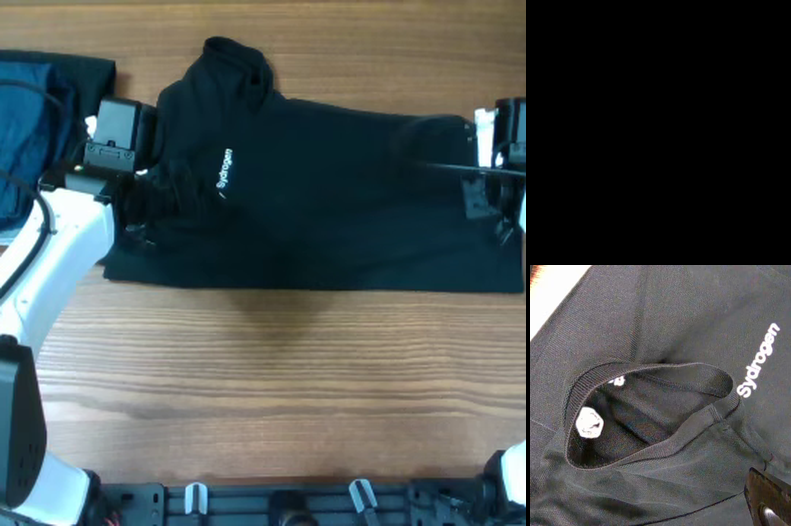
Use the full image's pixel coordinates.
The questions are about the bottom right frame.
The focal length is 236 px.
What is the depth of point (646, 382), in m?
0.161
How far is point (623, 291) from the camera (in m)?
0.155
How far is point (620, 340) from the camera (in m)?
0.156
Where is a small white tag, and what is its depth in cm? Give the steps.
Location: (590, 422)
Edge pixels: (583, 438), (595, 411)
Size in the image = √((595 - 583)² + (438 - 411)²) = 30 px
Actual size ≈ 1.7 cm
Depth = focal length × actual size / size in the image = 236 × 1.7 / 30 = 13.4 cm
